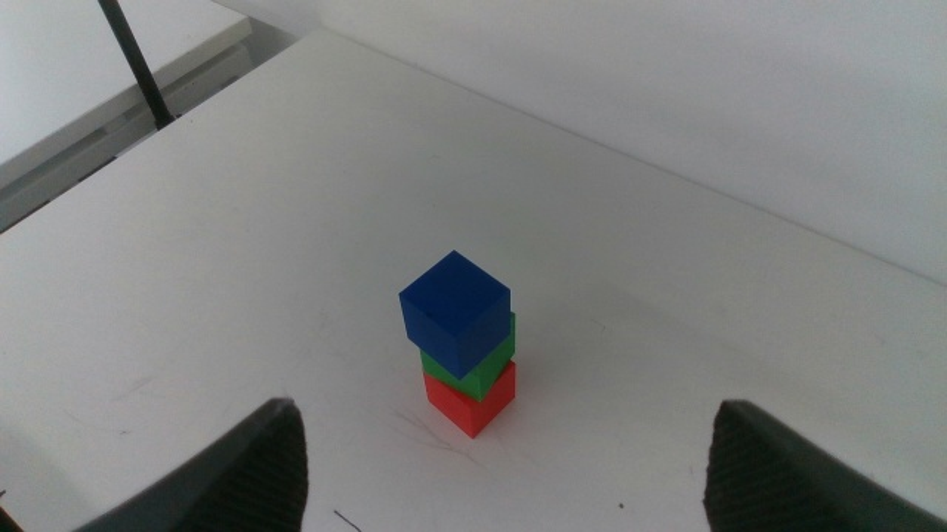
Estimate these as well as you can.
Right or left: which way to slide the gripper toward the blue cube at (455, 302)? Left, I think.
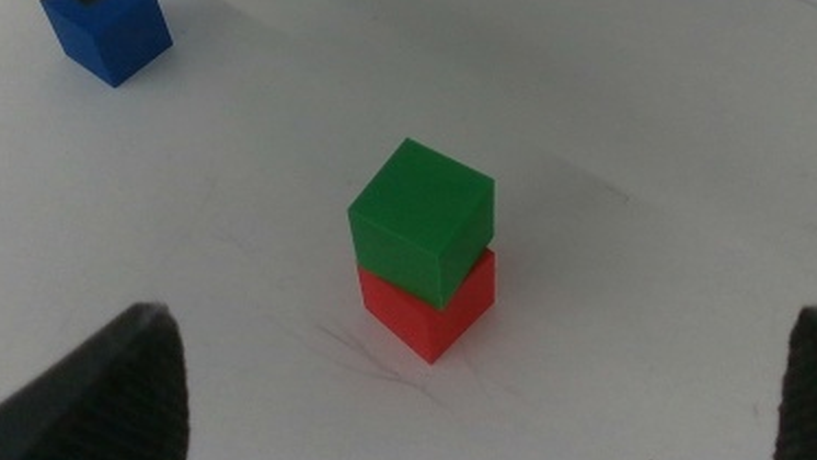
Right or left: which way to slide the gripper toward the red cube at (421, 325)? Left, I think.
